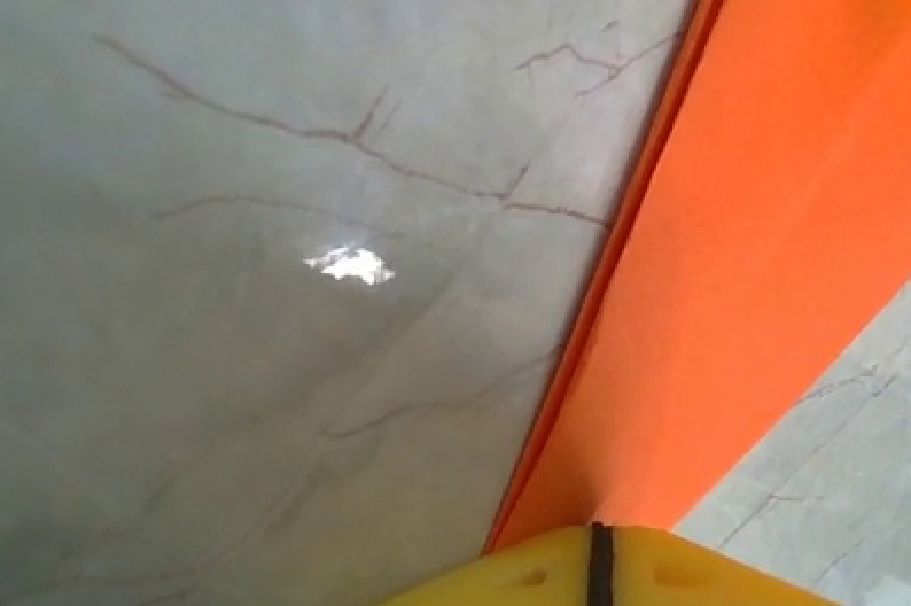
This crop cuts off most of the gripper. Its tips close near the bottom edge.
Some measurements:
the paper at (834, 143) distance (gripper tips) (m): 0.054
